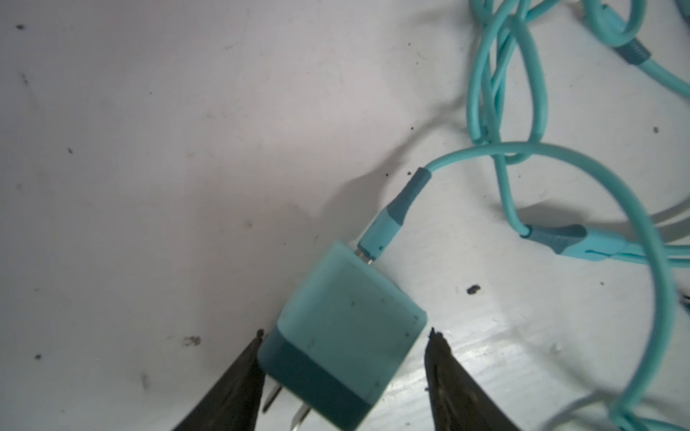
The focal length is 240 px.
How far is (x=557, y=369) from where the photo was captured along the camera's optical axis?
0.361ft

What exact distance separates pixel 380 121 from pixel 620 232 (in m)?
0.12

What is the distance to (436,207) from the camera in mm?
105

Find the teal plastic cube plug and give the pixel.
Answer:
[349,310]

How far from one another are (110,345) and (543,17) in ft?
0.74

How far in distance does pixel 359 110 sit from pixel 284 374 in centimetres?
9.4

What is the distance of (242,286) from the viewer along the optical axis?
0.333 feet

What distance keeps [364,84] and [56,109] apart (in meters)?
0.12

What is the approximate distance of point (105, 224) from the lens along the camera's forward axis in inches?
3.85

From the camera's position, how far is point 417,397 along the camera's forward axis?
10.7 centimetres

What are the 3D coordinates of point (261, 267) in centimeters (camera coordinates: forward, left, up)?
(10.2, 3.4, -2.2)

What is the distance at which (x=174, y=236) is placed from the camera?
0.326 feet

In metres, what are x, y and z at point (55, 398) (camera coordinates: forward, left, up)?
(0.097, 0.116, -0.071)

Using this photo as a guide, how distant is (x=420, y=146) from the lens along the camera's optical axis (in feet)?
0.34

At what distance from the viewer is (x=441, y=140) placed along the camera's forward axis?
0.342ft
